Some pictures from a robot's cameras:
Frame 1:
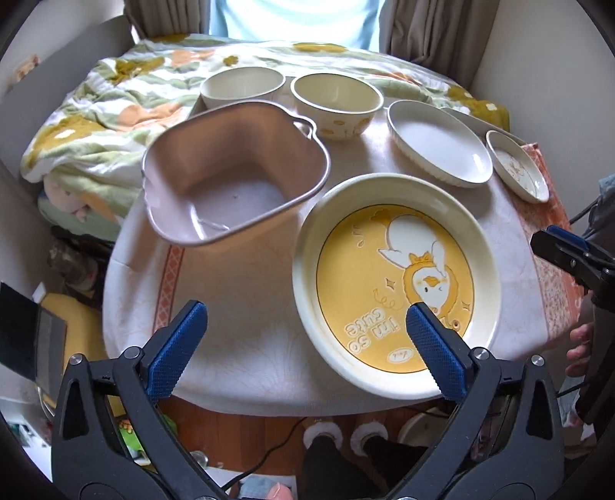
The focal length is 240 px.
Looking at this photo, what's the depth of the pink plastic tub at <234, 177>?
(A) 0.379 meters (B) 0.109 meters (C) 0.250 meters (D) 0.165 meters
C
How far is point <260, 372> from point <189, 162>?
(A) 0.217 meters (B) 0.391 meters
A
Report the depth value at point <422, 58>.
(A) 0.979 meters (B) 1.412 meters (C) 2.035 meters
A
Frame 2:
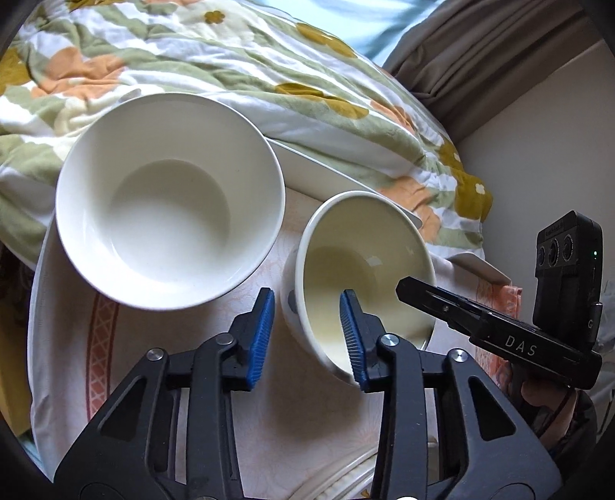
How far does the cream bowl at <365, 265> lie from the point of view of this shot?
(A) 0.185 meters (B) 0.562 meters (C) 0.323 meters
A
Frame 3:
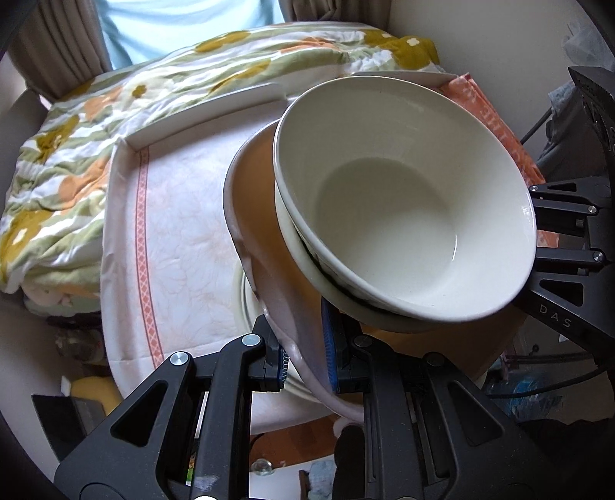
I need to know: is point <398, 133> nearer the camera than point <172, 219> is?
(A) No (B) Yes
B
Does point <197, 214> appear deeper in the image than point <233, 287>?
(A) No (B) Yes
B
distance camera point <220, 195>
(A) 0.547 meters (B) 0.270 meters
B
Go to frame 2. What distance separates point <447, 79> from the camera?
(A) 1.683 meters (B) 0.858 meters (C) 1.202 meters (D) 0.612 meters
B
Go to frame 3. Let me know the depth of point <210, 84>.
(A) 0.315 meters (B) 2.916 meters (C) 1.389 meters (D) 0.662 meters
D
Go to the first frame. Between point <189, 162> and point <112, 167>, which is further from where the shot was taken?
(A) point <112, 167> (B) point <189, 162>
A
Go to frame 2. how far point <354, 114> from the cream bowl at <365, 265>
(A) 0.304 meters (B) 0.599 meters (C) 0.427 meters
C
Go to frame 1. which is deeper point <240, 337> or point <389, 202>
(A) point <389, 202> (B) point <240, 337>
A
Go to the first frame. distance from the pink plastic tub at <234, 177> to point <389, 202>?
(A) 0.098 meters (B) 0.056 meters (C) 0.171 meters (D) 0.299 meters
C
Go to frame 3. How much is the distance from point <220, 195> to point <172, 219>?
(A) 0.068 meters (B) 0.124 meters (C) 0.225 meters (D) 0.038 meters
A
